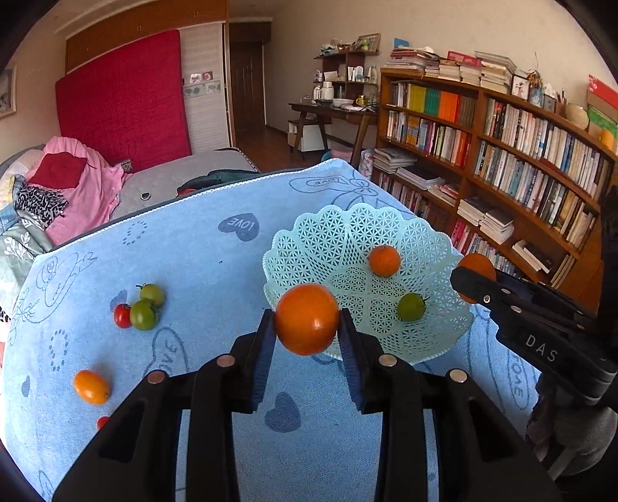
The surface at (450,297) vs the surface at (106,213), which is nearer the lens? the surface at (450,297)
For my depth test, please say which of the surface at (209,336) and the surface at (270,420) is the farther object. the surface at (209,336)
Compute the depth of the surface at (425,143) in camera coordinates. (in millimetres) ~1300mm
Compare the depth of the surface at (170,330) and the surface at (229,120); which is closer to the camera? the surface at (170,330)
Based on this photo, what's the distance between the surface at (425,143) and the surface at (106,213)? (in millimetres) ~2083mm
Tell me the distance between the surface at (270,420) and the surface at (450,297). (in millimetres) ~211mm
